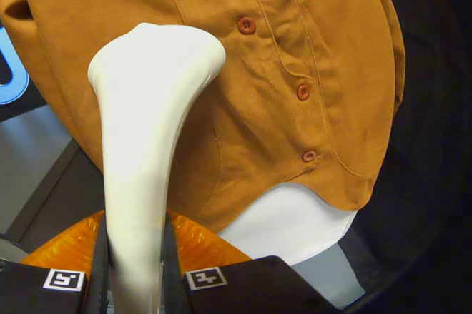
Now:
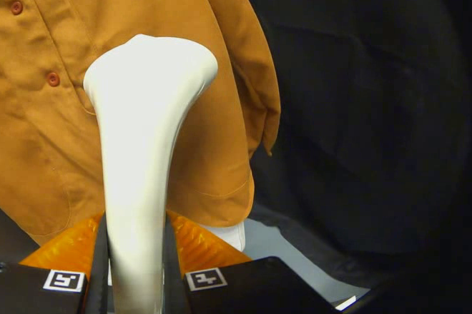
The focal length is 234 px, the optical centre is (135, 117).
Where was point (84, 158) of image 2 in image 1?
[261, 128]
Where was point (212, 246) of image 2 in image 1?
on the gripper
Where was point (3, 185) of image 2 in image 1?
hidden
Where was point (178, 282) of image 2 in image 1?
on the gripper
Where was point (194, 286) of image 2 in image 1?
on the gripper
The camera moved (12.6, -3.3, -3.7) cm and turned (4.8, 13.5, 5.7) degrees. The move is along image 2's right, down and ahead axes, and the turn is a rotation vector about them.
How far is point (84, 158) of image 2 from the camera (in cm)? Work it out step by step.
In image 1: (261, 128)
Lens distortion: too large to triangulate
Depth by eye ~ 25.2 cm
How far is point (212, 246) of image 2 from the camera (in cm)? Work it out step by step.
In image 1: it moves with the camera, so can't triangulate
Depth by eye ~ 8.8 cm
